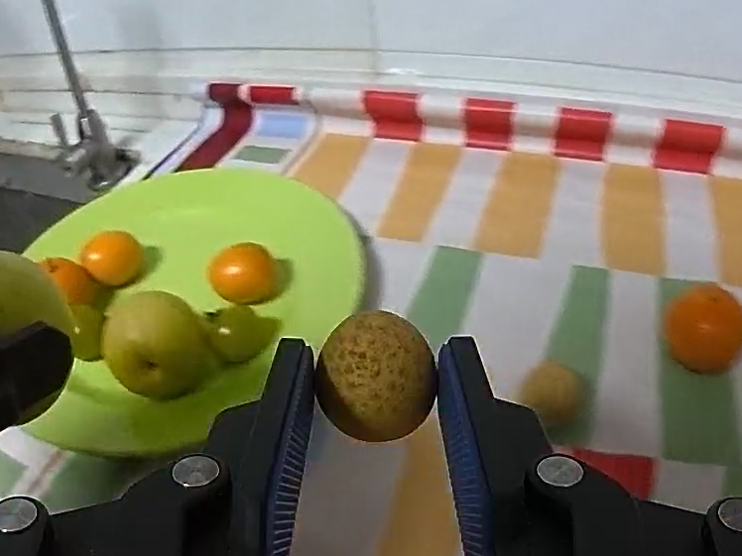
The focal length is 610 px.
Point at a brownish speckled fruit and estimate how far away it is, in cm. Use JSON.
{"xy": [378, 375], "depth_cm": 10.7}
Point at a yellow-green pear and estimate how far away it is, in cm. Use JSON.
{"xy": [155, 341], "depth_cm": 24.7}
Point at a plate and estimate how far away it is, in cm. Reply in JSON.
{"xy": [188, 205], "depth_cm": 38.4}
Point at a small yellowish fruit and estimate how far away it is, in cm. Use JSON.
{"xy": [552, 389], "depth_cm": 23.4}
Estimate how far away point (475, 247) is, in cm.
34.3
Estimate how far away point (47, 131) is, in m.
0.552
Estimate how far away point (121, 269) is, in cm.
32.5
